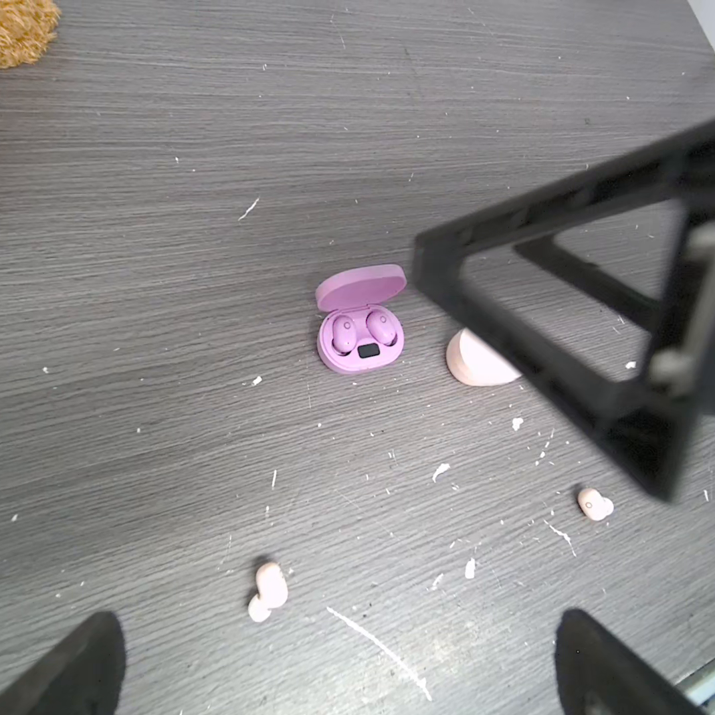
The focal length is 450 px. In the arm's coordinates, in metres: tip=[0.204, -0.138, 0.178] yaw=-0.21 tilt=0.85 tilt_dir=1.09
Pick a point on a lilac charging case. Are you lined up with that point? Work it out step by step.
Lilac charging case: pixel (355, 291)
Going straight down, the gripper lands at: (241, 591)
Gap right in the picture ≈ 0.055 m
Gap up in the picture ≈ 0.159 m
Picture right, in the arm's axes = (cos(yaw), sin(yaw)) = (cos(-0.21), sin(-0.21)) = (0.978, -0.208)
Picture up, in the arm's axes = (-sin(yaw), cos(yaw)) = (0.208, 0.978)
Move = gap right × picture right + gap up × picture up = 0.055 × (0.978, -0.208) + 0.159 × (0.208, 0.978) = (0.087, 0.144) m
Goal = tip + move = (0.204, -0.138) + (0.087, 0.144) = (0.291, 0.006) m
Distance to move = √(0.087² + 0.144²) = 0.168 m
Lined up (within 0.02 m)? 0.168 ≥ 0.02, so no
